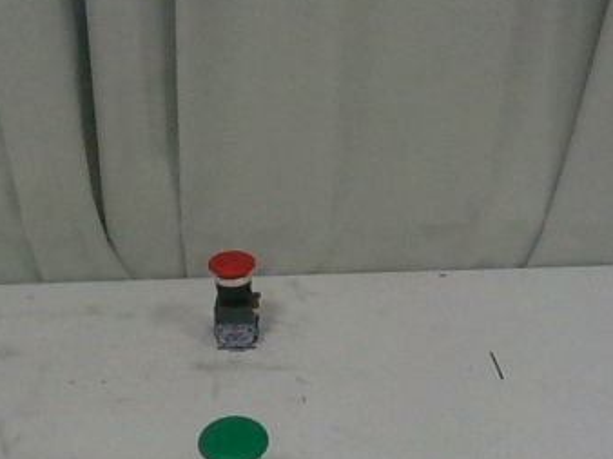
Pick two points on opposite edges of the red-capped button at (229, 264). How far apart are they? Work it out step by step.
Physical span ≈ 3.6 cm
Opposite edges: (209, 264), (254, 264)
Apparent span = 254 − 209 = 45 px
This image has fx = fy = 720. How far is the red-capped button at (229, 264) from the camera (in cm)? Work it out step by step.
Depth = focal length × physical span ÷ apparent span = 720 × 3.6 ÷ 45 = 57.6 cm
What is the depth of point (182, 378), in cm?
57.2
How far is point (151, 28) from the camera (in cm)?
56.2
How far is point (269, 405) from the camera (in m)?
0.539
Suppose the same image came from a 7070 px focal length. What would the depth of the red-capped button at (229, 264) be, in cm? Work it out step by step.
Depth = focal length × physical span ÷ apparent span = 7070 × 3.6 ÷ 45 = 565.6 cm
